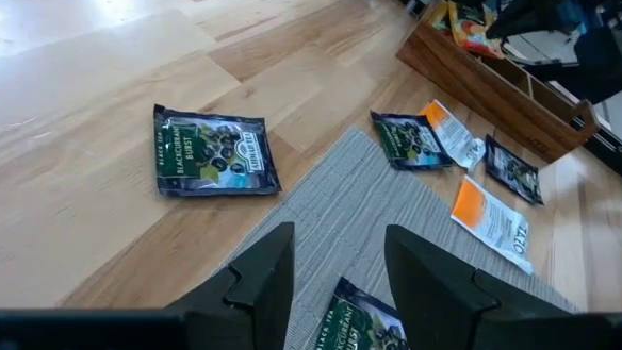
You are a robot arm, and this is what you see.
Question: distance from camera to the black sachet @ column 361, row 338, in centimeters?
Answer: approximately 19.3 cm

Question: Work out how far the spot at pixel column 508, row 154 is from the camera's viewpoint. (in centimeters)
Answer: approximately 38.9 cm

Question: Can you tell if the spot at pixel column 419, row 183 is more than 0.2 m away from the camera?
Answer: yes

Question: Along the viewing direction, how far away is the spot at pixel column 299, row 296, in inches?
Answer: approximately 7.7 in

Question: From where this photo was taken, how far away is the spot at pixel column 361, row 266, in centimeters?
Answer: approximately 22.4 cm

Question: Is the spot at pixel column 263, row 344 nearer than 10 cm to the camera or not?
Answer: yes

